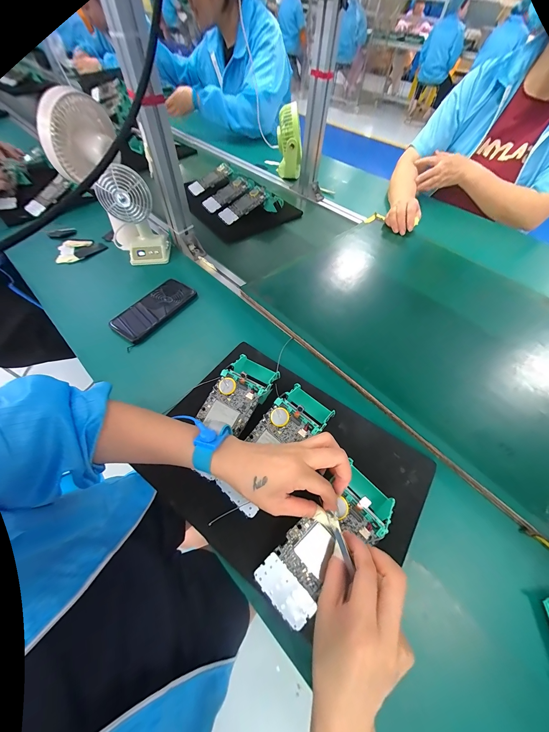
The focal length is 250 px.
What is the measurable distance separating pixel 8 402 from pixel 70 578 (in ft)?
0.603

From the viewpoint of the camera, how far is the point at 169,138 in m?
0.450

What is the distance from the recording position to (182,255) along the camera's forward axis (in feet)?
1.929

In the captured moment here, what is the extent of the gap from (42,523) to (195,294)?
0.413 metres

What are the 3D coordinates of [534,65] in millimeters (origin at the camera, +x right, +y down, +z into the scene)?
(703, -814, 685)

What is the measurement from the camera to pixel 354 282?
29.26 inches

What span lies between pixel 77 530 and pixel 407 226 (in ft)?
2.896

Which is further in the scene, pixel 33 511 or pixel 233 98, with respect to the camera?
pixel 233 98

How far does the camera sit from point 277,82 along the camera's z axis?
1022 millimetres

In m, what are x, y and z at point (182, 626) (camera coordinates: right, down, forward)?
(-0.136, 0.385, 0.375)

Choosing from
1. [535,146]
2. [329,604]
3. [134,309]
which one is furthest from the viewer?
[535,146]

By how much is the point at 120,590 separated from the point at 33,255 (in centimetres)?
72.5

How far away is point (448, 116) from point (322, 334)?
74.6 centimetres

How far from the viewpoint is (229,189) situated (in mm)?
728

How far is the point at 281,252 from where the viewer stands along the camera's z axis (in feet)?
2.275

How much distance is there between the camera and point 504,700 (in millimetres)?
245

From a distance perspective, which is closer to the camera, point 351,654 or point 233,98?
point 351,654

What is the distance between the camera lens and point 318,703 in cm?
18.9

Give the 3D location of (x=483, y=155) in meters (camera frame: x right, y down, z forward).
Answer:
(0.648, -0.652, 0.784)

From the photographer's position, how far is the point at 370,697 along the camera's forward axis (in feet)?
0.593

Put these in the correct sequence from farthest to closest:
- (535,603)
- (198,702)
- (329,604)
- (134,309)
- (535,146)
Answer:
(535,146) → (134,309) → (198,702) → (535,603) → (329,604)

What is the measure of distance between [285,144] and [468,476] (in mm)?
970

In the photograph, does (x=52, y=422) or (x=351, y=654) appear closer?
(x=351, y=654)
